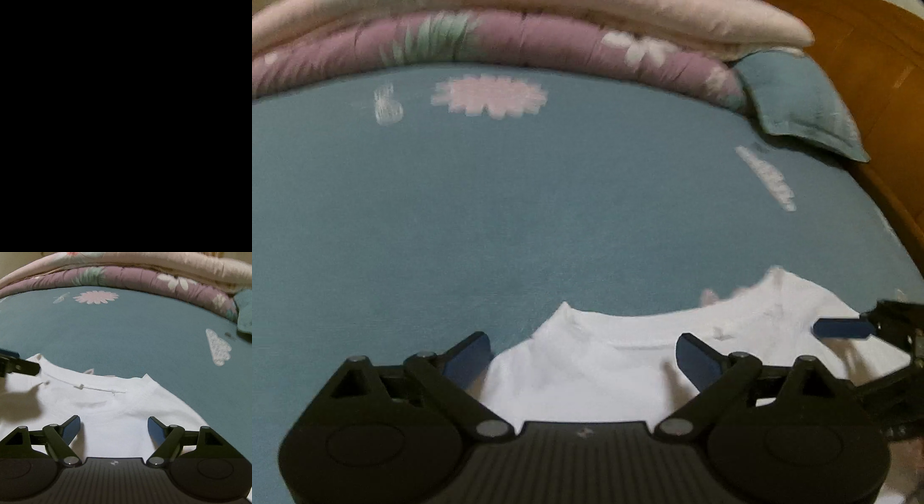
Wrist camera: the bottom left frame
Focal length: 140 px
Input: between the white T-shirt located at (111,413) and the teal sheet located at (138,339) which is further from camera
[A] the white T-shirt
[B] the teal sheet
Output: B
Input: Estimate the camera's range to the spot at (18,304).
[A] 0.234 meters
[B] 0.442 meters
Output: B
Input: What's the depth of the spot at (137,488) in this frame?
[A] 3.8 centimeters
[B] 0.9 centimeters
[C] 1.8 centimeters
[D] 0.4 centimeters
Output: A
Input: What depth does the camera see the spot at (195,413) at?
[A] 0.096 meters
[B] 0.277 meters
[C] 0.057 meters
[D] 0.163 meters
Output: D
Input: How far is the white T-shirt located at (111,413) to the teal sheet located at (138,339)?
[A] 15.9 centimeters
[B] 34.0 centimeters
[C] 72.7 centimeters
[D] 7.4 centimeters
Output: A
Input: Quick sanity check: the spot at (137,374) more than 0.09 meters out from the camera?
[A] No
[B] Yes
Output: B
